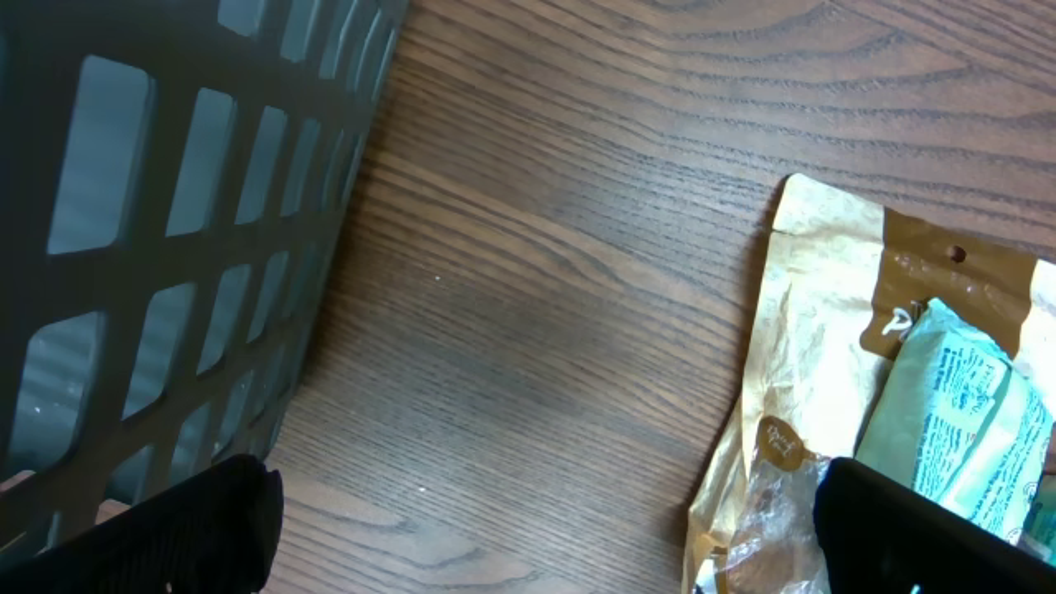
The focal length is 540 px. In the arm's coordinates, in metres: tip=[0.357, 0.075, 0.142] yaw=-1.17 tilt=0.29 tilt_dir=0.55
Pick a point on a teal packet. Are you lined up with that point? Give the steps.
Teal packet: at (954, 439)
Spot straight below the gripper: (543, 318)
Gap right in the picture ≈ 0.152 m
Gap up in the picture ≈ -0.031 m
Picture right, in the arm's axes = (cos(yaw), sin(yaw)) = (cos(-1.17), sin(-1.17)) = (0.390, -0.921)
Picture up, in the arm's axes = (-sin(yaw), cos(yaw)) = (0.921, 0.390)
Move = gap right × picture right + gap up × picture up = 0.152 × (0.390, -0.921) + (-0.031) × (0.921, 0.390) = (0.031, -0.152) m
Goal = tip + move = (0.357, 0.075) + (0.031, -0.152) = (0.388, -0.077) m
Length of the move = √(0.031² + (-0.152)²) = 0.155 m
Lined up (within 0.02 m)? 0.155 ≥ 0.02, so no
